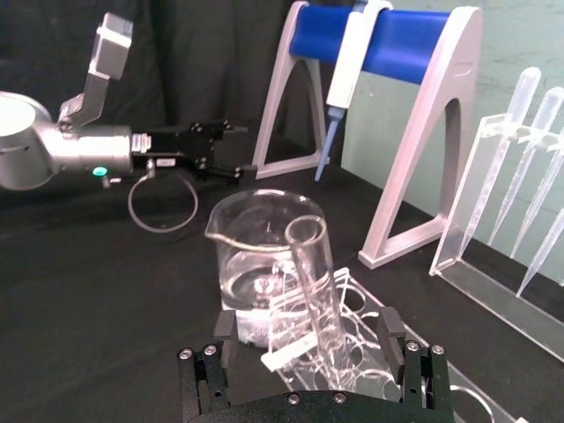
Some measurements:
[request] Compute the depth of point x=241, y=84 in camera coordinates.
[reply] Approx. 872 mm
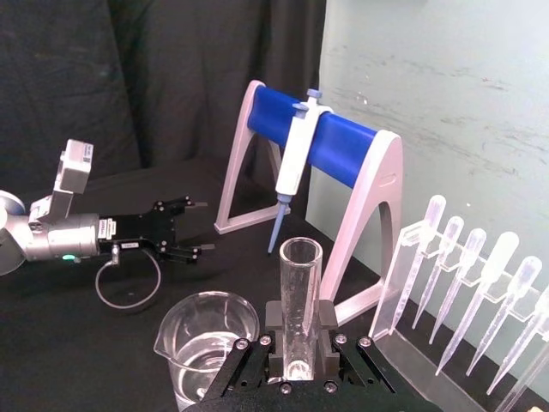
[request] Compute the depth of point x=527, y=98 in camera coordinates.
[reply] Approx. 573 mm
